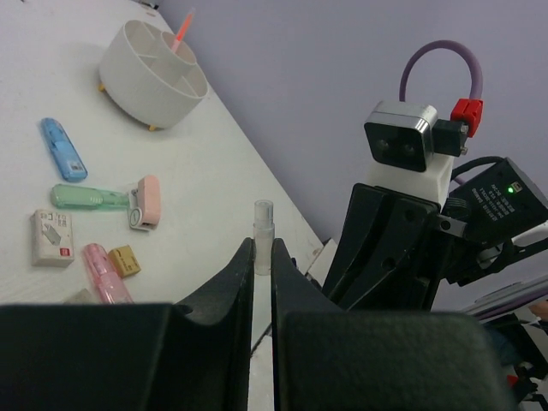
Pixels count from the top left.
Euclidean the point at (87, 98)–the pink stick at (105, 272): 0.270 m
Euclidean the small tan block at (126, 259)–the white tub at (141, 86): 0.247 m
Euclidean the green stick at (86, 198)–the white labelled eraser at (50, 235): 0.065 m
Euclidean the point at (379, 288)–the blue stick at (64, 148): 0.370 m
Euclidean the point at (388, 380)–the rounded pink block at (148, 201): 0.407 m
